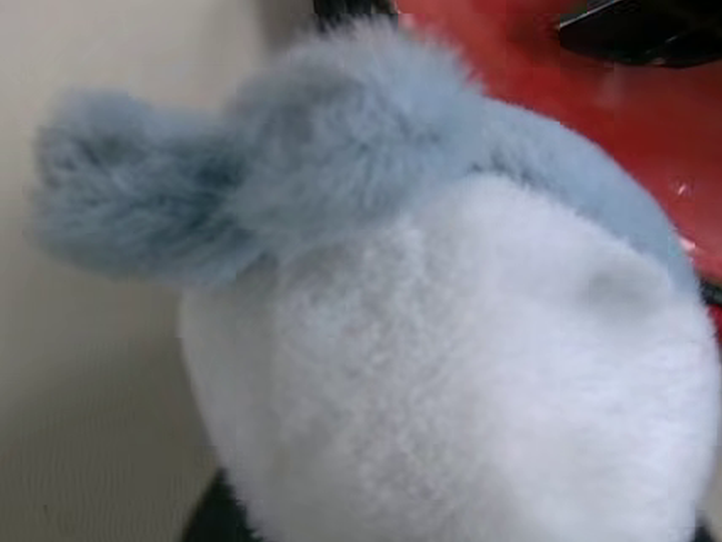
Is the surface at (228,287) more than 4.1 cm from where the picture was taken?
yes
Is the surface at (662,249) more than 3.3 cm from where the picture was taken?
yes
Is the surface at (591,370) more than 9 cm from where the picture was taken?
no
Is the surface at (596,291) more than 14 cm from where the picture was taken?
no
Is the surface at (213,341) more than 3 cm from where the picture was taken?
yes
Is the surface at (265,271) more than 10 cm from where the picture was taken?
no
Tell me how far into the scene the surface at (355,277) sits, measured from the camera. (Unit: centimetres) Digits only.
6.0
